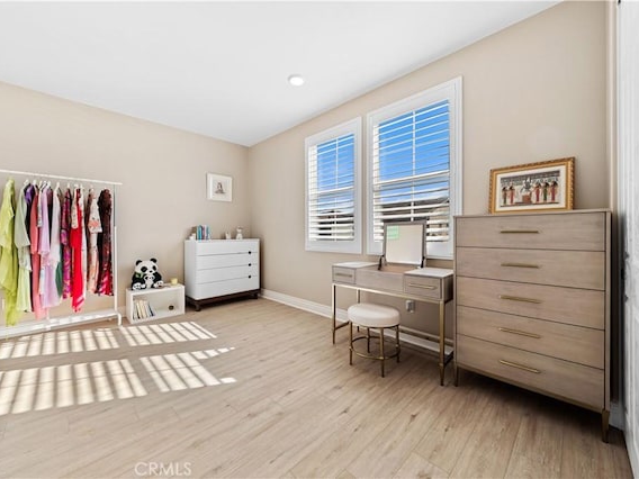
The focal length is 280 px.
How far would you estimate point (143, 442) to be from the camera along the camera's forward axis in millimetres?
1468

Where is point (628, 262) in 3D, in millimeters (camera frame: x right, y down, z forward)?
(1542, 116, 1386)

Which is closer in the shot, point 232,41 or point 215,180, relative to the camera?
point 232,41

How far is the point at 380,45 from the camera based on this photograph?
2372mm

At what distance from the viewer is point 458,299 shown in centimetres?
197

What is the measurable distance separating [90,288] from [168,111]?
91.3 inches

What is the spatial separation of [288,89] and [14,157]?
3.00 meters

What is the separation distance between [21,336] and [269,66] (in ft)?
12.3

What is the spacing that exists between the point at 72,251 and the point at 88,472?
254 centimetres

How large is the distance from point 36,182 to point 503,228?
448 cm

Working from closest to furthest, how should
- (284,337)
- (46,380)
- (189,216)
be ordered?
(46,380) < (284,337) < (189,216)

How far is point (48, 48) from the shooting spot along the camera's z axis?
2.40 m

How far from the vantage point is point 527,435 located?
4.94ft

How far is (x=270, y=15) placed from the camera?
2042 millimetres

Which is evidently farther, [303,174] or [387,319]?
[303,174]

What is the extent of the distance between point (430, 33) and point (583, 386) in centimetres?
261

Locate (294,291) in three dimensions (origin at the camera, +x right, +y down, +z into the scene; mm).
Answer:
(-367, 769, 4091)

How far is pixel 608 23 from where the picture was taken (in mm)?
1744

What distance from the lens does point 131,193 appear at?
147 inches

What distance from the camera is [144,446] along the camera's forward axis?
4.72ft

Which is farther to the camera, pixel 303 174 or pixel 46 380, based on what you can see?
pixel 303 174

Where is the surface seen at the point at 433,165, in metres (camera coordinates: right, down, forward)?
(1.06, -0.68, 2.59)

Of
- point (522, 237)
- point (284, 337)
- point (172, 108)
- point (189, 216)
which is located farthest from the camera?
point (189, 216)
